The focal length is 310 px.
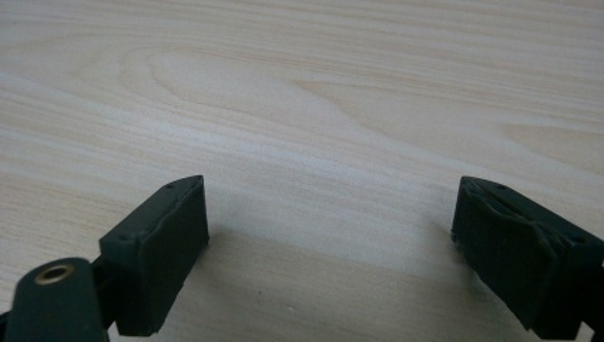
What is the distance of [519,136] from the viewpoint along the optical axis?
124 millimetres

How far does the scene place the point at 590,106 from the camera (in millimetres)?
131

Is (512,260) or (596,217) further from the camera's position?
(596,217)

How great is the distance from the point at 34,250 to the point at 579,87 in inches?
8.80

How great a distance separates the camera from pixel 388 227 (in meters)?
0.106

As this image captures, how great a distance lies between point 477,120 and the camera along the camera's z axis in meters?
0.128

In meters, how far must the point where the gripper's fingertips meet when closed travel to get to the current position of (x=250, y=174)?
0.029

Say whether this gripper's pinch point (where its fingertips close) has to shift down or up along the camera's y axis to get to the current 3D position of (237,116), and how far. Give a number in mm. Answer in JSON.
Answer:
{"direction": "up", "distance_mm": 29}

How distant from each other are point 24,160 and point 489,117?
18.6 centimetres

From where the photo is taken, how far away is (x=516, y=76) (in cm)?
13.9

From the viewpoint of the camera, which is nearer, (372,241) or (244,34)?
(372,241)

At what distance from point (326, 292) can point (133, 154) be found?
89 mm

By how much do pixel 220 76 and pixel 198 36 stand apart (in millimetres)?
31

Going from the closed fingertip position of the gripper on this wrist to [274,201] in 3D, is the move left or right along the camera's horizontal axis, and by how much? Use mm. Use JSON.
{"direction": "left", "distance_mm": 19}

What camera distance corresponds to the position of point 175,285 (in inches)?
2.80

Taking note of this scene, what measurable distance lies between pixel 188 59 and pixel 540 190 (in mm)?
156

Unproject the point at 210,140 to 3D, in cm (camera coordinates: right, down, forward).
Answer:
(-3.6, -1.2, 12.3)

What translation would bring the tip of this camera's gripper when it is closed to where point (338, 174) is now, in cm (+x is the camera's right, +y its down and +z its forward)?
(0.5, -0.5, 0.3)

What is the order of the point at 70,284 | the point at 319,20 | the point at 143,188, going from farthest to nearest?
the point at 319,20
the point at 143,188
the point at 70,284

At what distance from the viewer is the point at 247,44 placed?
150 mm

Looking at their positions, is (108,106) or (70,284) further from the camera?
(108,106)

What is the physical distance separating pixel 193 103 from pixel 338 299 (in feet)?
0.319

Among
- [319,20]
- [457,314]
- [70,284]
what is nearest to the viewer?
[70,284]

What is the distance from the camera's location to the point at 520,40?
0.494 feet

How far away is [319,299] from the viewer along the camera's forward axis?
0.095m

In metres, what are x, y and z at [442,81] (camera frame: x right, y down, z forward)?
(0.063, -0.040, 0.138)

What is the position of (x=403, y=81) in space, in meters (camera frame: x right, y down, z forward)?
(0.046, -0.040, 0.138)
